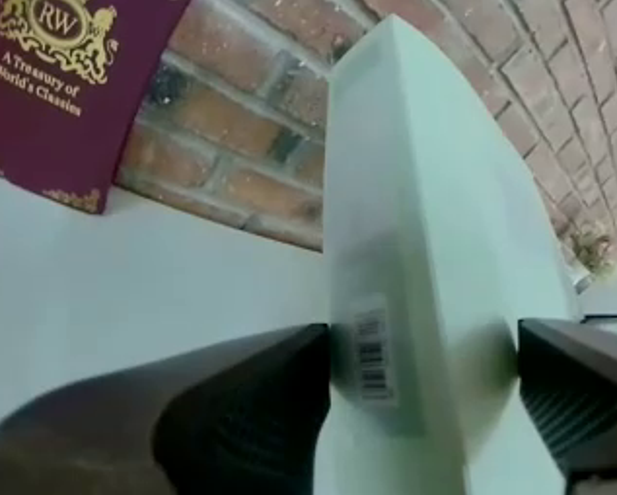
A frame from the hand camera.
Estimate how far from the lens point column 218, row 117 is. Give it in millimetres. Approximately 256 mm.
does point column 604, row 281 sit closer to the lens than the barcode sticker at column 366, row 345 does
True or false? false
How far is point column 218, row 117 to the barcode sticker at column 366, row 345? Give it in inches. Looks like 9.5 in.
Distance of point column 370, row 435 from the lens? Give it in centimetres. 8.4 cm or so.
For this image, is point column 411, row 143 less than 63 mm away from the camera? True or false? false
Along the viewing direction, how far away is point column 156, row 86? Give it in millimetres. The depth is 226 mm.
